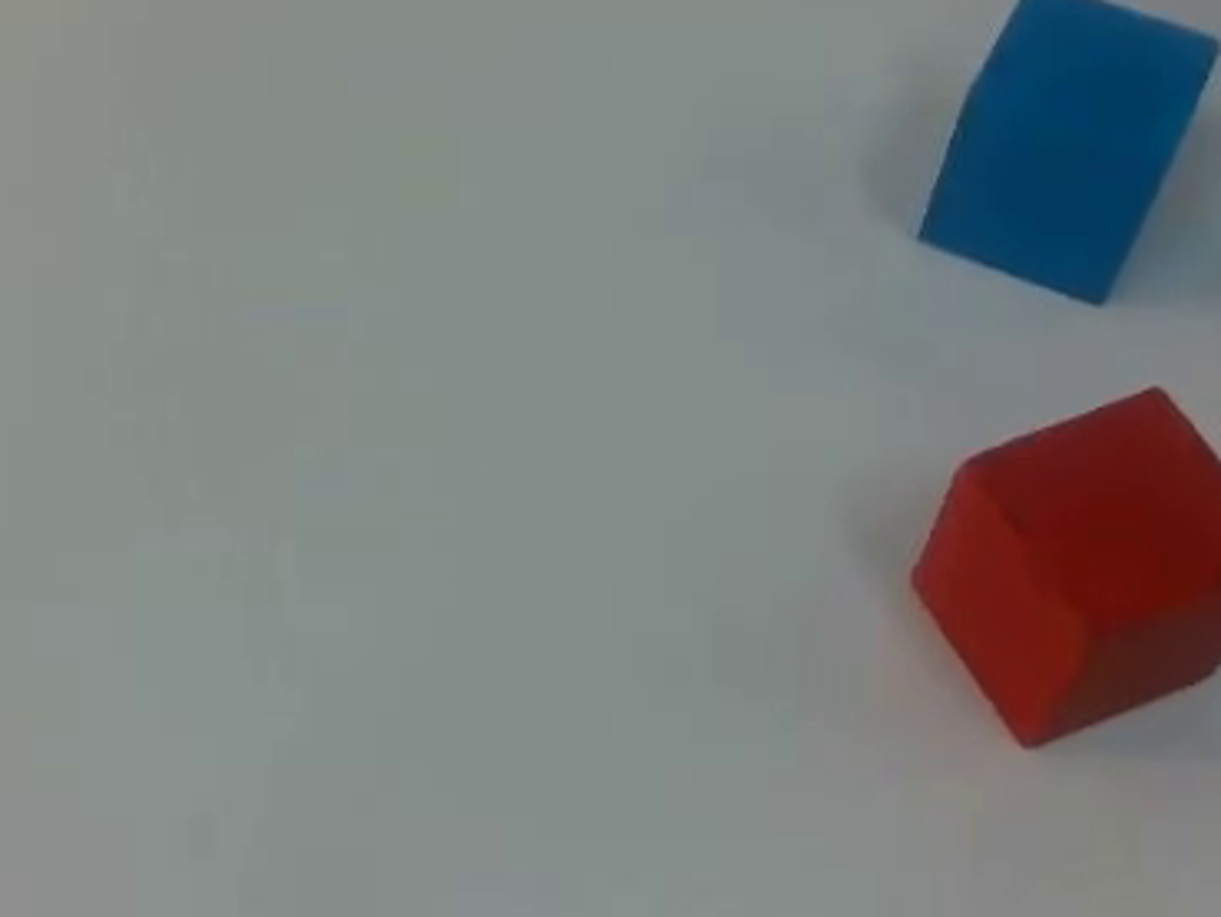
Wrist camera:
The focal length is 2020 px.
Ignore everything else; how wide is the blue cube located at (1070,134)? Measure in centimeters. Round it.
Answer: 5cm.
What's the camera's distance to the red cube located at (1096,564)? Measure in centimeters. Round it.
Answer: 41cm.
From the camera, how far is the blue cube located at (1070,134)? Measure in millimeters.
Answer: 483mm.
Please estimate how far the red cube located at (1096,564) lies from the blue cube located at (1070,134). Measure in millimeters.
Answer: 126mm.
